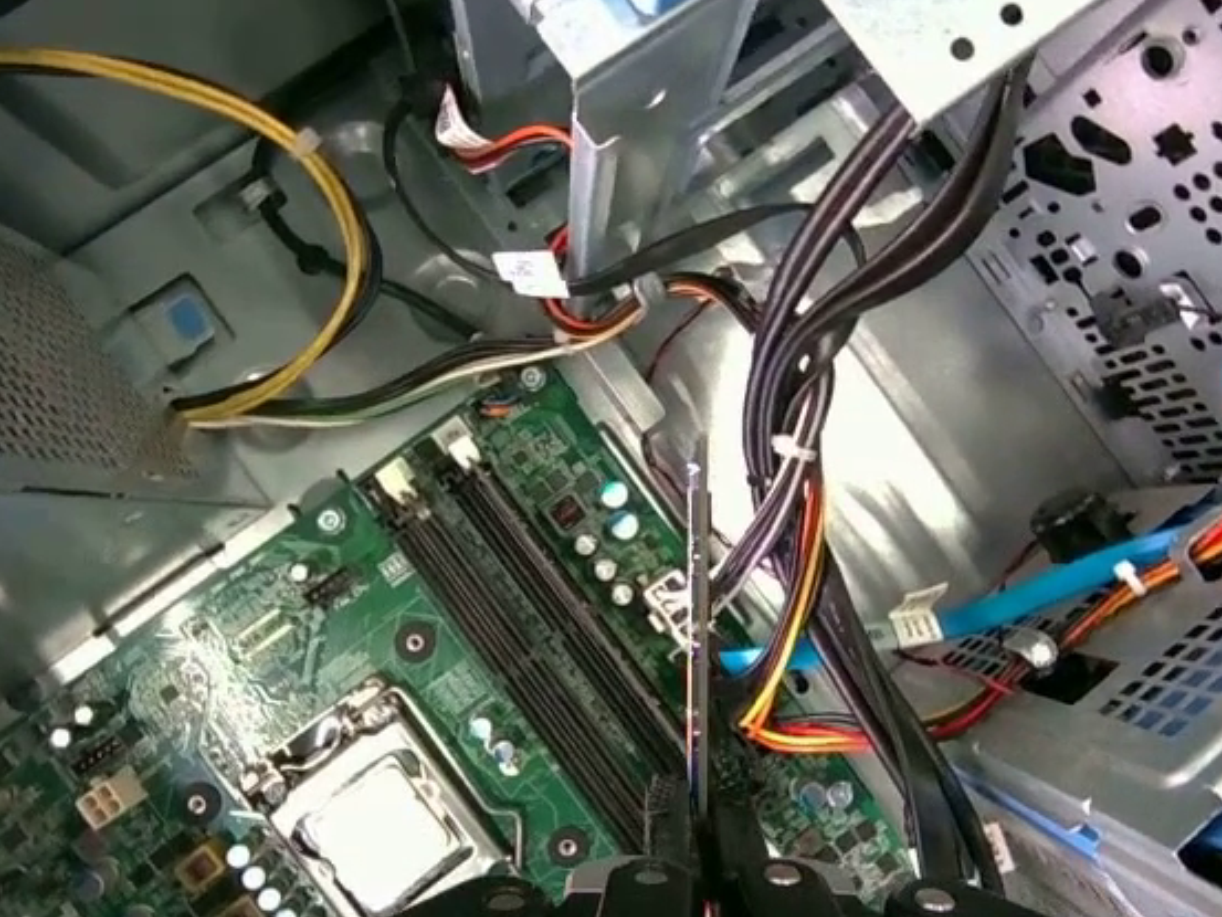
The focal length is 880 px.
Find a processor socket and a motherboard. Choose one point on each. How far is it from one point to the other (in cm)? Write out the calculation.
Processor socket: at (372, 805), depth ≈ 24.7 cm
Motherboard: at (420, 699), depth ≈ 25.5 cm
Difference in the image plane ≈ 3.0 cm
Depth difference = 25.5 - 24.7 = 0.8 cm
Distance = √(difference in the image plane² + depth difference²) = √(3.0² + 0.8²) = 3.1 cm
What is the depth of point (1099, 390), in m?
0.298
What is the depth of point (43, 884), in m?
0.241
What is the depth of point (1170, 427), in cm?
28.5
